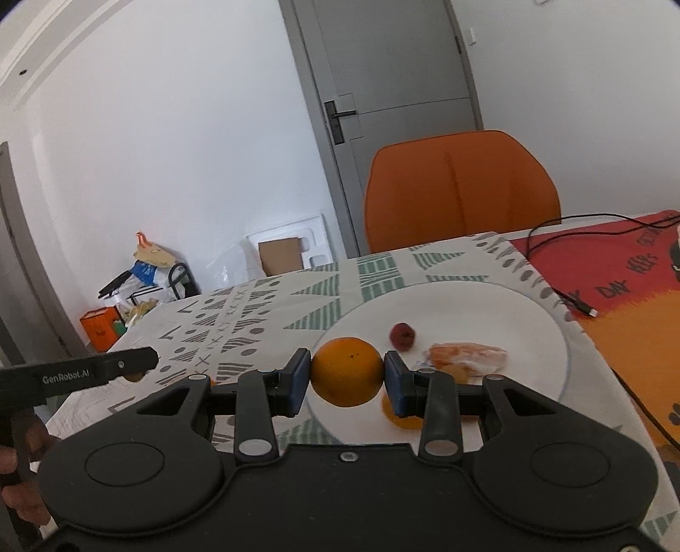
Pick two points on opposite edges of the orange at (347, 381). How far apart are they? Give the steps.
Actual size ≈ 2.8 cm
Edge pixels: (347, 337), (347, 407)
Apparent size = 407 - 337 = 70 px
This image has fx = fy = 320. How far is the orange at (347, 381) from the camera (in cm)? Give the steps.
Distance from the camera = focal length * actual size / apparent size = 320 * 2.8 / 70 = 12.8 cm
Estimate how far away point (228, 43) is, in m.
1.253
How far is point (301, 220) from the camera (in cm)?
168.8
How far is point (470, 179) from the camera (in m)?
0.693
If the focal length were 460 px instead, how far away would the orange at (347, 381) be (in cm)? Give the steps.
Distance from the camera = focal length * actual size / apparent size = 460 * 2.8 / 70 = 18.4 cm
